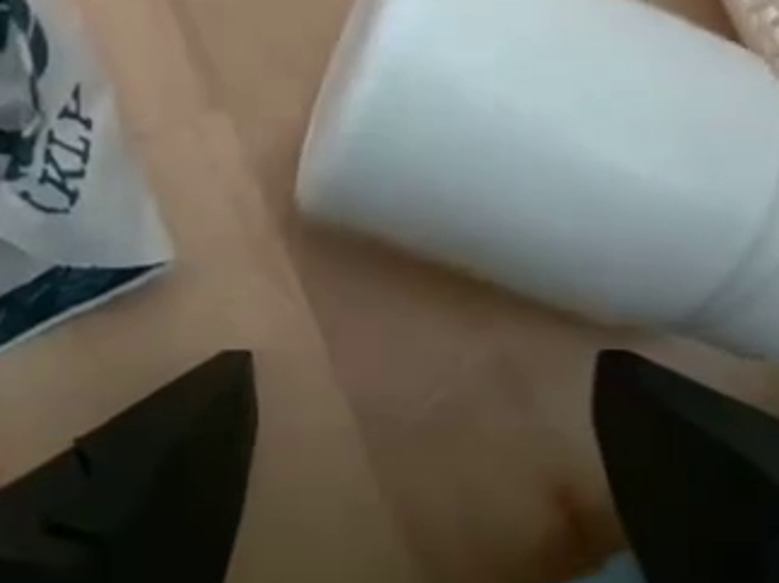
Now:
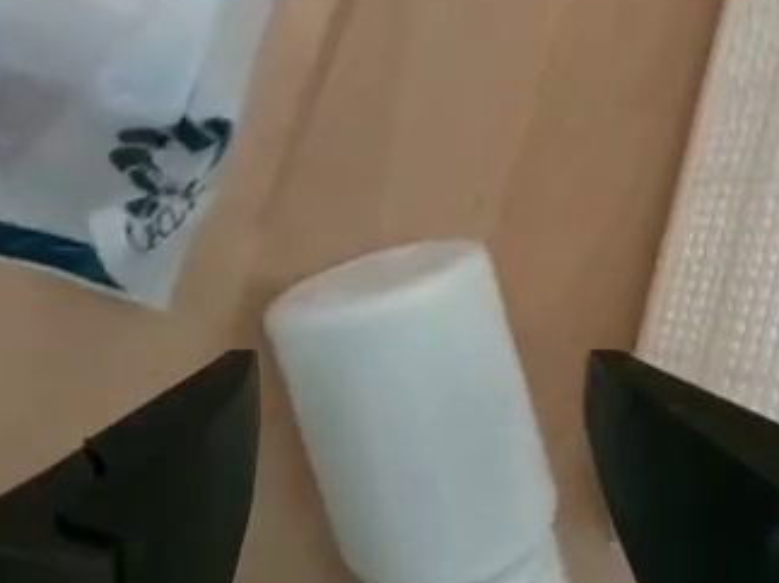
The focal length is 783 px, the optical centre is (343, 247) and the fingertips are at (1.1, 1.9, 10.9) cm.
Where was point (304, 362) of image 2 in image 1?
[381, 155]
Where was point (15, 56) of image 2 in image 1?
out of view
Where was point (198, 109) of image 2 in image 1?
out of view
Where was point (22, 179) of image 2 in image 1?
out of view
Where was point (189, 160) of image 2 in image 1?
[4, 63]
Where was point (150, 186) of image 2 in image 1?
[14, 138]
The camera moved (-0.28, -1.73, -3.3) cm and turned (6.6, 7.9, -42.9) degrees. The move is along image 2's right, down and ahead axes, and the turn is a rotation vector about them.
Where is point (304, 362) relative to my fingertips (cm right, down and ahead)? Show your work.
Same point in image 1: (381, 155)
Lens distortion: small
Without the rotation = (381, 155) rotated by (-6.6, -7.9, 42.9) degrees = (303, 249)
Parallax in y = 249 - 362 = -113 px
Pixels from centre = 249 - 247 = 2 px
Depth = (focal length · move down - pixels from centre · move ahead) / parallax = (783 · (-1.73) - 2 · (-3.3)) / (-113) = (-1354.59 - (-6.6)) / (-113) = -1347.99 / (-113) = 11.9 cm
Right of the camera = (x - centre x) · depth / focal length = (304 - 343) · 11.9 / 783 = -0.6 cm
Down from the camera = (y - centre y) · depth / focal length = (362 - 247) · 11.9 / 783 = 1.7 cm
Offset = (right, down, depth) - fingertips = (-0.6, 1.7, 11.9) - (1.1, 1.9, 10.9) = (-1.7, -0.2, 1.0) cm
Would the fingertips close on that exact spot? maybe
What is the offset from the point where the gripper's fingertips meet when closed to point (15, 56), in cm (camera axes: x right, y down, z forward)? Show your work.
Same point in image 1: out of view, so can't triangulate
Depth by eye ≈ 9.0 cm
Right of the camera = (x - centre x) · depth / focal length = (15 - 343) · 9.0 / 783 = -3.8 cm
Down from the camera = (y - centre y) · depth / focal length = (56 - 247) · 9.0 / 783 = -2.2 cm
Offset = (right, down, depth) - fingertips = (-3.8, -2.2, 9.0) - (1.1, 1.9, 10.9) = (-4.9, -4.1, -1.9) cm
Would the fingertips close on that exact spot? no
